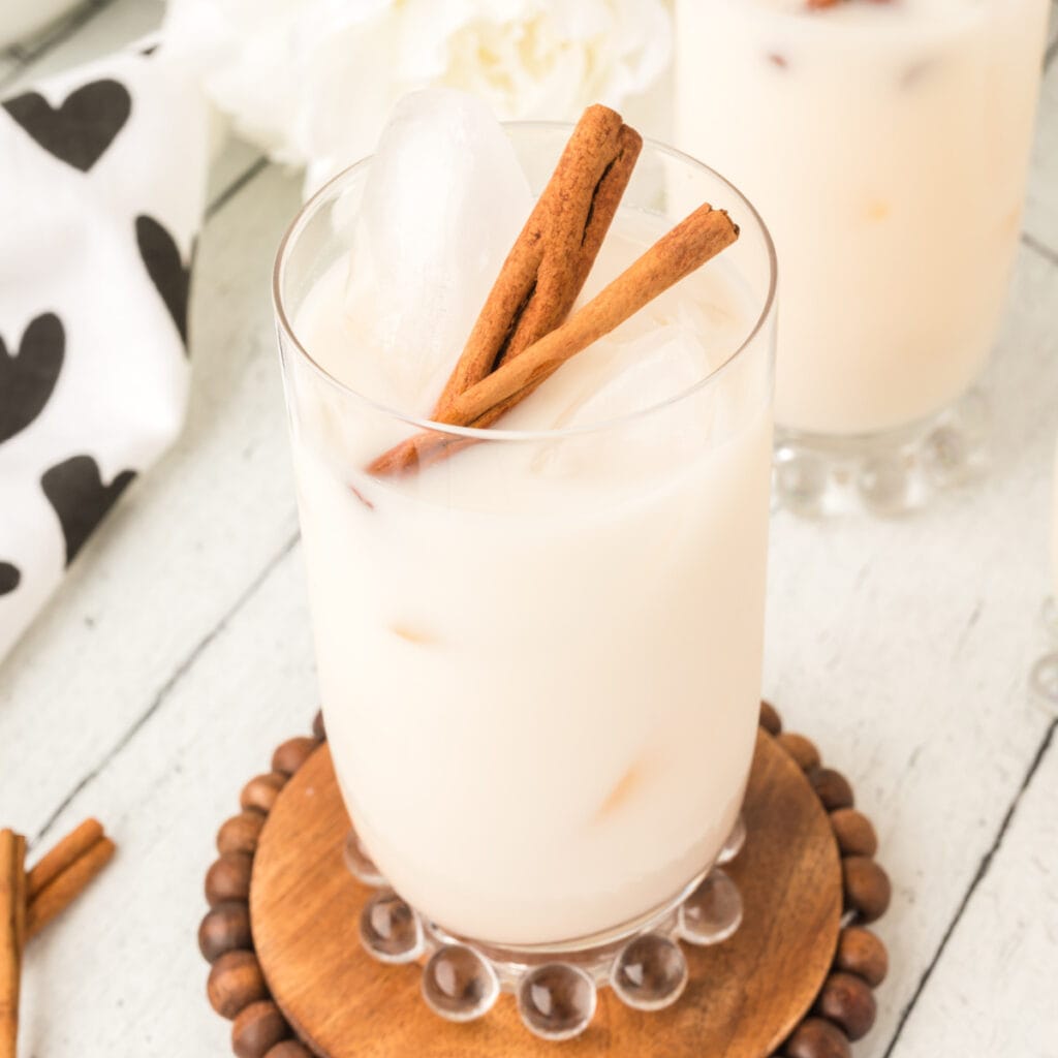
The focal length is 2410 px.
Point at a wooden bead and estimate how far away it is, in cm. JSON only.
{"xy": [847, 1004], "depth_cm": 43.5}
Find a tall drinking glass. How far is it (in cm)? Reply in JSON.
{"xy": [540, 614], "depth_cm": 36.8}
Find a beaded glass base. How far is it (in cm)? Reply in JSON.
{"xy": [550, 972], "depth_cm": 43.5}
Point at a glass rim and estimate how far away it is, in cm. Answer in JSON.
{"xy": [518, 434], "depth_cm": 34.3}
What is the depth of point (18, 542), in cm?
53.2
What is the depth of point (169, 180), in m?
0.588
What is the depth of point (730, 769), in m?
0.423
